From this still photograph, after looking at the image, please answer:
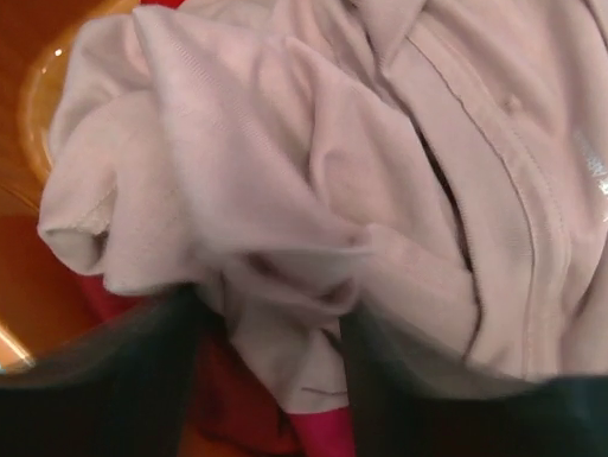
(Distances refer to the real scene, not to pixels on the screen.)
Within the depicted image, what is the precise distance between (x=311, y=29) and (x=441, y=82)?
47 millimetres

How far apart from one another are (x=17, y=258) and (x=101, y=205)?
5.5 cm

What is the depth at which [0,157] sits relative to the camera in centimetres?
21.6

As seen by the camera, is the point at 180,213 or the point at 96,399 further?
the point at 180,213

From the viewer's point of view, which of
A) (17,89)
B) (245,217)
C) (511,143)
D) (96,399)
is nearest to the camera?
(96,399)

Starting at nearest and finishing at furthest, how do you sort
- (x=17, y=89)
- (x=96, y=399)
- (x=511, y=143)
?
(x=96, y=399), (x=511, y=143), (x=17, y=89)

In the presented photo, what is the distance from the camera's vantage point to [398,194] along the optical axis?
5.48 inches

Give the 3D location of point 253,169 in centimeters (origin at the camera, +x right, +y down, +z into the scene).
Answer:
(-1.3, -1.5, 11.8)

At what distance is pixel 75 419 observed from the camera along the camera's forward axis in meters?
0.062

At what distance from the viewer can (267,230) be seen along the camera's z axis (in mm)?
116

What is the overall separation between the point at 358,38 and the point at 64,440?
137 mm

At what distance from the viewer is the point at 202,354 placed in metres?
0.147

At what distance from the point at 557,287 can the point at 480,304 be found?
1.05 inches

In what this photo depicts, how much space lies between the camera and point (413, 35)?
14.9 centimetres

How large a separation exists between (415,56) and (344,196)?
0.173 ft

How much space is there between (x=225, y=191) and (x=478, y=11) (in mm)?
105

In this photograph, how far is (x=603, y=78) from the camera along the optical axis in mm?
145

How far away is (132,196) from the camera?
0.120 m

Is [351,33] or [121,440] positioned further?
[351,33]

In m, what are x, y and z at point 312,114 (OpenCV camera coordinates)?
(0.002, -0.034, 0.138)

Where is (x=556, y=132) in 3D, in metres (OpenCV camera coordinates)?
(0.079, -0.030, 0.147)

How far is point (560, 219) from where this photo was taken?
14.1 cm

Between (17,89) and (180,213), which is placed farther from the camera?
(17,89)
